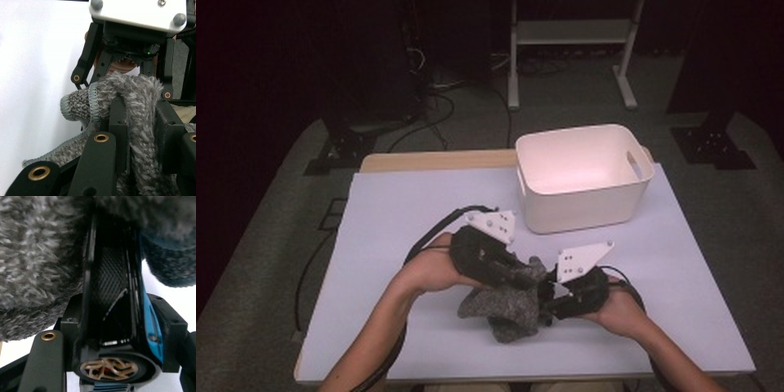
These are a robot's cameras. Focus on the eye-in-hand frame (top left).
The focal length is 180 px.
(1) Tell me which of the surface at [51, 165] and the sock at [135, 92] is more distant from the lens.
Solution: The sock at [135, 92].
(2) Where along the depth axis is the surface at [135, 70], counting from the camera?
Solution: Roughly 0.340 m.
(3) Which is farther from the spot the photo was taken from, the surface at [0, 31] or the surface at [172, 181]?
Solution: The surface at [0, 31].
(4) What is the depth value of the surface at [176, 180]?
Solution: Roughly 0.075 m.
(5) What's the range from the camera to the surface at [185, 12]?
Solution: Roughly 0.104 m.
(6) Distance between the sock at [135, 92] and the surface at [51, 165] please
Solution: Roughly 0.048 m.
